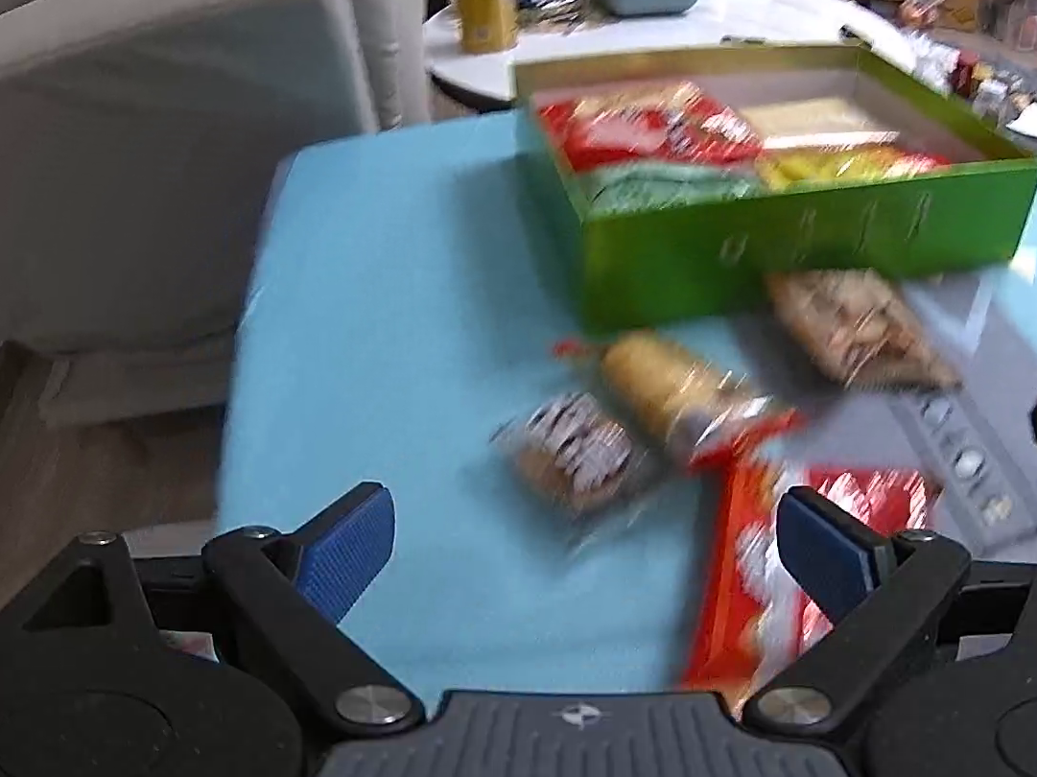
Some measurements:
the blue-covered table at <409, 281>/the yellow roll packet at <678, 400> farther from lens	the blue-covered table
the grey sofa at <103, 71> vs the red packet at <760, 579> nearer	the red packet
